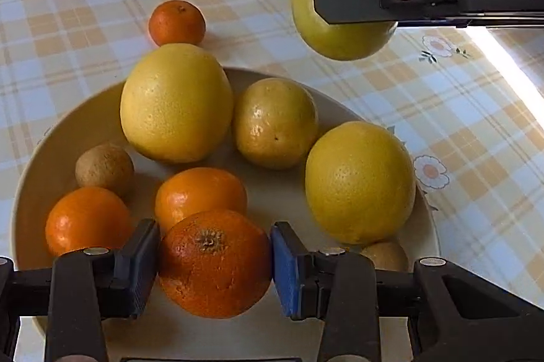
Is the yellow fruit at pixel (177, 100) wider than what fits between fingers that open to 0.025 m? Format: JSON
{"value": true}

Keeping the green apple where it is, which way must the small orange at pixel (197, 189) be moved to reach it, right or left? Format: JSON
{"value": "right"}

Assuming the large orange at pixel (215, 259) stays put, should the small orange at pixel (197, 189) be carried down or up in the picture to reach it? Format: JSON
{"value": "down"}

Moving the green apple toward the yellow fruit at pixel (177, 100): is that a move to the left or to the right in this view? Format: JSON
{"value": "left"}

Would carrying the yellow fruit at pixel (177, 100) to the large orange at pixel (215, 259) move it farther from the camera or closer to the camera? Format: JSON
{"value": "closer"}

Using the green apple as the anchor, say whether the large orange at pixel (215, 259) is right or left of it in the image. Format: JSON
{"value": "left"}

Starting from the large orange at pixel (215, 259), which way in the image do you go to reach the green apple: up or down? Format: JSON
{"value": "up"}

